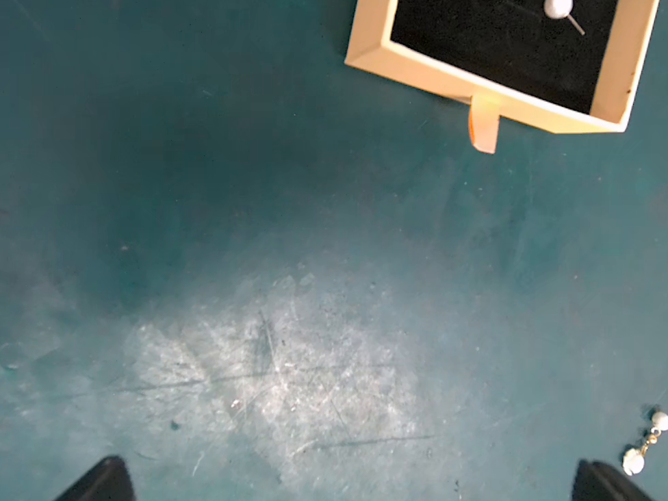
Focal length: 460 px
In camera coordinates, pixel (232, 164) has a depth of 142 mm.
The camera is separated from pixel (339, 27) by 142 mm.
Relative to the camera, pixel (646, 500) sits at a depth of 79 mm.
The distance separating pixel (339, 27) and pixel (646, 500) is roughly 134 mm.
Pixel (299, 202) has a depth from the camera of 149 mm.
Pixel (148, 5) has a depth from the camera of 127 mm.
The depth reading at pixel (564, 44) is 143 mm.
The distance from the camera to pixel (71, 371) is 141 mm.
